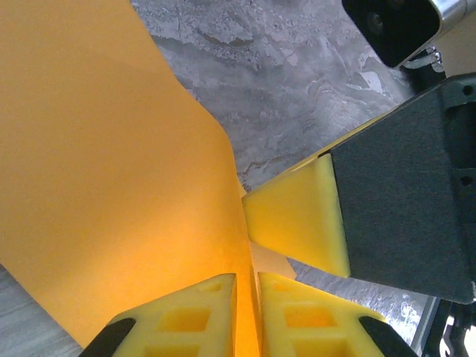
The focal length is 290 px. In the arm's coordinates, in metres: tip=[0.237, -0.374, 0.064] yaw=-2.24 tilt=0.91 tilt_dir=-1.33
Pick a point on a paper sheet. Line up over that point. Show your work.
Paper sheet: at (121, 213)
Where the gripper would land: (181, 276)
Error right in the picture ≈ -0.028 m
Error up in the picture ≈ 0.026 m
Picture right, in the arm's axes = (cos(yaw), sin(yaw)) = (cos(-2.24), sin(-2.24)) = (-0.620, -0.784)
Picture up, in the arm's axes = (-sin(yaw), cos(yaw)) = (0.784, -0.620)
Move = error right × picture right + error up × picture up = -0.028 × (-0.620, -0.784) + 0.026 × (0.784, -0.620) = (0.038, 0.006) m
Target = tip + move = (0.237, -0.374) + (0.038, 0.006) = (0.275, -0.368) m
Length of the move = √(0.038² + 0.006²) = 0.038 m
Lined up to begin with (within 0.02 m)? 0.038 ≥ 0.02, so no
